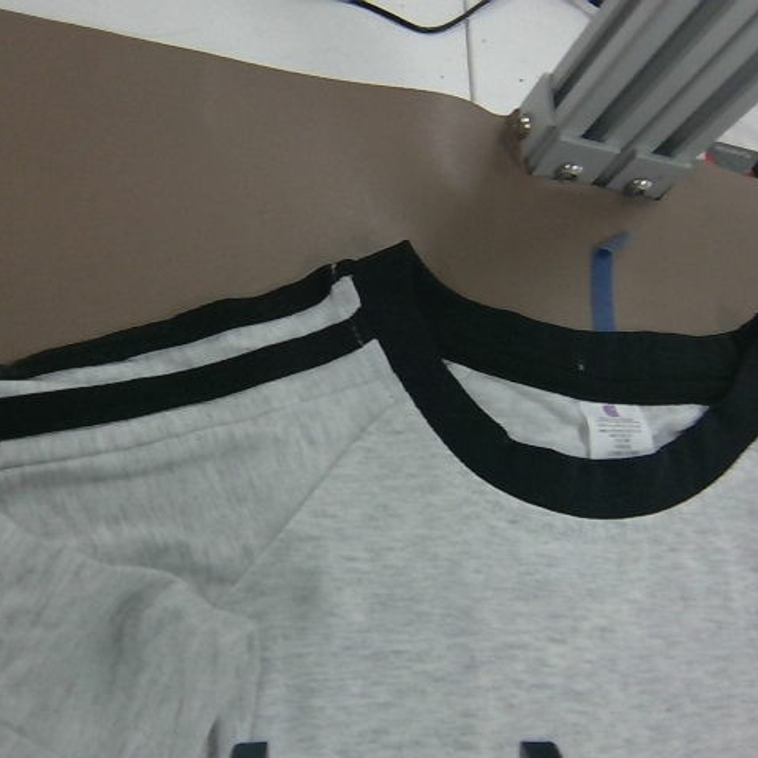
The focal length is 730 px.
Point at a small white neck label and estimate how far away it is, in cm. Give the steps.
Pixel: (618, 427)
Endpoints: (615, 404), (618, 457)
Size in pixels = √((618 − 615)² + (457 − 404)²) = 53 px
Real size ≈ 2.0 cm
Distance = focal length × real size / size in pixels = 730 × 2.0 / 53 = 27.5 cm
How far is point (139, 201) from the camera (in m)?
0.246
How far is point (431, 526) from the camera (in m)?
0.232
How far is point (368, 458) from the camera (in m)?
0.235
